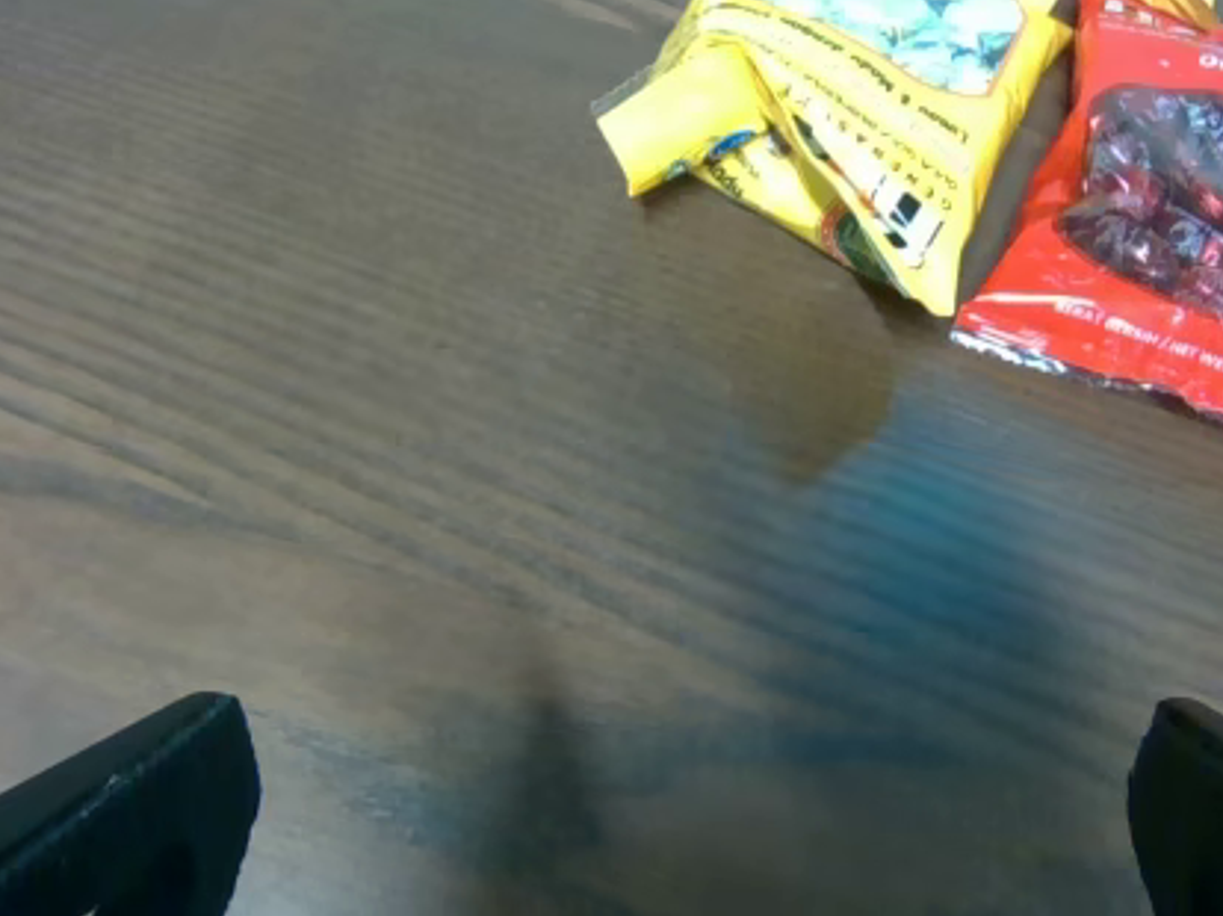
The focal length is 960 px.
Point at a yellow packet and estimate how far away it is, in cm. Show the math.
Location: (846, 36)
Edges: (683, 18), (997, 149)
Span in pixels = √((997 - 683)² + (149 - 18)²) = 340 px
Physical span ≈ 8.3 cm
Depth = focal length × physical span / span in pixels = 960 × 8.3 / 340 = 23.4 cm
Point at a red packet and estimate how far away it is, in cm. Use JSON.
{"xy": [1200, 276], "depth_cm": 22.8}
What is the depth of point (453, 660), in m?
0.19
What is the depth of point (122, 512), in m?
0.20
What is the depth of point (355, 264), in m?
0.23
